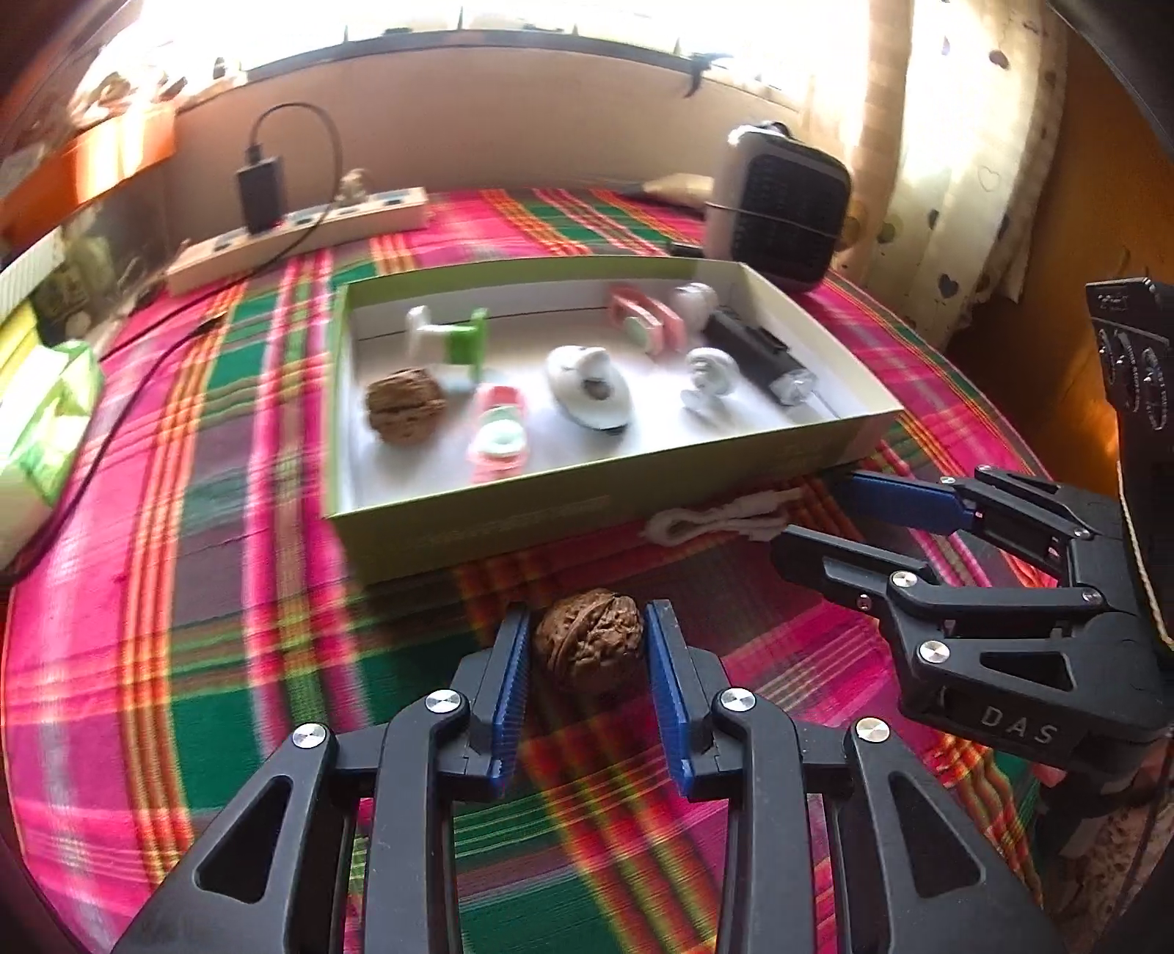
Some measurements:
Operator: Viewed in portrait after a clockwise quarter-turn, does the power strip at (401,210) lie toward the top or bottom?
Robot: top
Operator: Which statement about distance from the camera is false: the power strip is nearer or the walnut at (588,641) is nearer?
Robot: the power strip is nearer
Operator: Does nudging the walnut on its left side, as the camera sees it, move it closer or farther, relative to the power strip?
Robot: farther
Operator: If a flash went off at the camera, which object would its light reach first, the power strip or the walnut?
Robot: the walnut
